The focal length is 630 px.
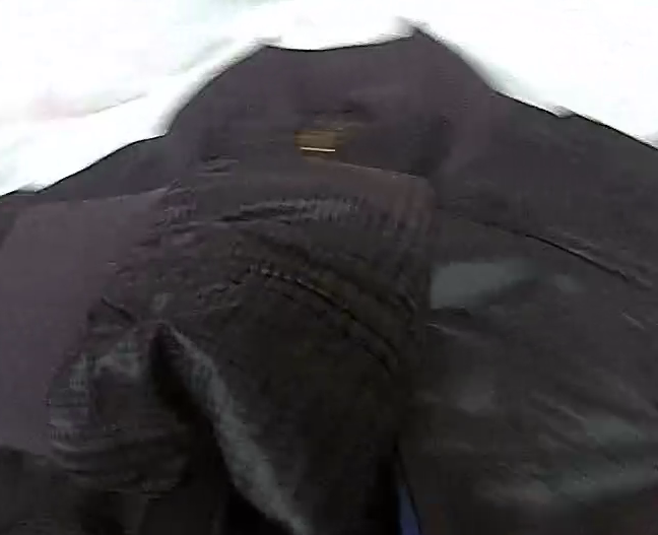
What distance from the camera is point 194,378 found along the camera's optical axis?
9.7cm

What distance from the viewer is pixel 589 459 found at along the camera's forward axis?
0.517 feet

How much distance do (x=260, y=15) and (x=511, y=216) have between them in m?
0.263

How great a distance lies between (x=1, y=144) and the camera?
0.385 metres

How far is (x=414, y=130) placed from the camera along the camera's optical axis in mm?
254

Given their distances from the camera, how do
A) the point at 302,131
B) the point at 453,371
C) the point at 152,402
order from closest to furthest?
1. the point at 152,402
2. the point at 453,371
3. the point at 302,131

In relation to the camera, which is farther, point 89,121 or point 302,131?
point 89,121

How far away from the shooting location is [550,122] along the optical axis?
254mm

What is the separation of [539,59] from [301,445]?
30.1 cm

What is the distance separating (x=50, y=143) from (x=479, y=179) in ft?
0.898

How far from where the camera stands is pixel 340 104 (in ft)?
0.889

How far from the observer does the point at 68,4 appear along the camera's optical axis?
0.390 m

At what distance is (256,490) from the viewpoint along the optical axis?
0.098m

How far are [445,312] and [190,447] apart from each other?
11.5 cm

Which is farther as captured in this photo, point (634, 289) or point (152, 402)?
point (634, 289)

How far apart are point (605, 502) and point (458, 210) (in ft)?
0.384

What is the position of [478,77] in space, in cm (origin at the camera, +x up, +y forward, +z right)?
(8.9, 27.8, 7.1)

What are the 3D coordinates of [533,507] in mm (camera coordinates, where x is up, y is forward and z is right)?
(-64, 152, 55)

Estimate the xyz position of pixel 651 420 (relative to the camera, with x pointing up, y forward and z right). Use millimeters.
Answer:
(-44, 161, 94)

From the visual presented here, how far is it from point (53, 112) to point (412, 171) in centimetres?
28.2

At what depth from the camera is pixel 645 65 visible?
0.318m

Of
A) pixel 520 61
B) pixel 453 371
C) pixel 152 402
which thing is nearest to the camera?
pixel 152 402

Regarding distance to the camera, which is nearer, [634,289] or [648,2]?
[634,289]
